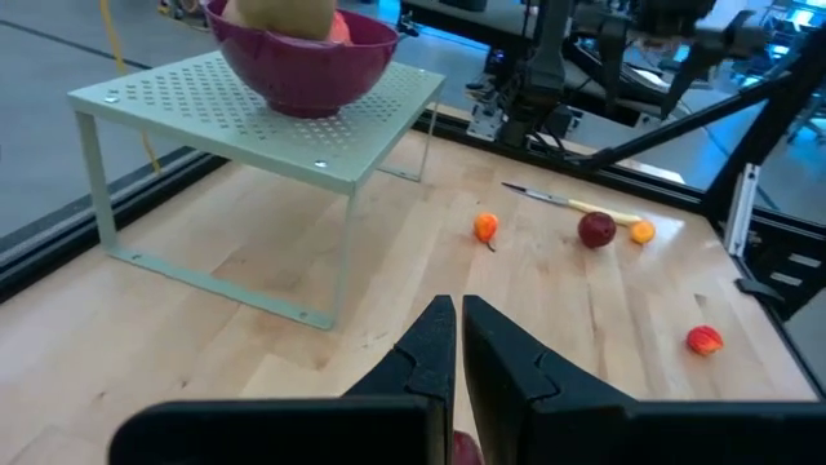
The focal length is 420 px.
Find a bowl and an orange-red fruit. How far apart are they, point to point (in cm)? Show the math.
Bowl: at (311, 76), depth ~ 29.8 cm
Orange-red fruit: at (704, 340), depth ~ 43.3 cm
Offset in the image plane ~ 43.8 cm
Depth offset = 43.3 - 29.8 = 13.5 cm
Distance = sqrt(offset in the image plane**2 + depth offset**2) = sqrt(43.8**2 + 13.5**2) = 45.8 cm
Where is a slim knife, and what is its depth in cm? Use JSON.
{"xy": [574, 204], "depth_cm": 65.0}
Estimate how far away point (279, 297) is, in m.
0.391
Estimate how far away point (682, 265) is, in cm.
57.6
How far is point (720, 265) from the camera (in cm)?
59.7
